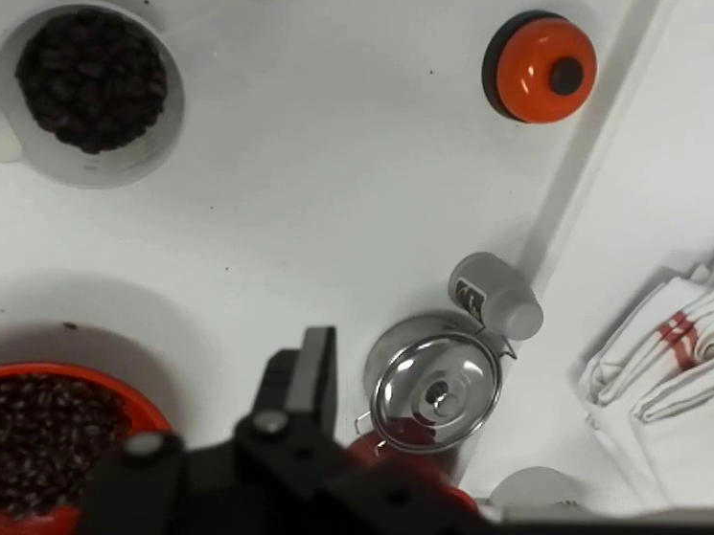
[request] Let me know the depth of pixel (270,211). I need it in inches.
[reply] Approx. 17.8 inches.
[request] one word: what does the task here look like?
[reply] Scooping
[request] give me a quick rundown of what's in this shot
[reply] A dark gripper reaches in from the bottom edge, next to a red container full of dark beans and a small shiny metal pot with a lid. A white cup of dark beans is at the top left, and an orange and black round object is at the top right. There's also a small grey bottle-like object by the pot and a folded white cloth with red marks on the right.
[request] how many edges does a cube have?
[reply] A cube has 12 edges.
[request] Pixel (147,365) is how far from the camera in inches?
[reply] Approx. 18.7 inches.
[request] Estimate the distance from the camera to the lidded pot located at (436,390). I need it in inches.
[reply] Approx. 19.7 inches.
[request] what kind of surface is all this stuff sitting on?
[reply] It's a plain white surface with a few small dark specks on it.
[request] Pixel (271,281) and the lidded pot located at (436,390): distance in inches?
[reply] Approx. 5.5 inches.
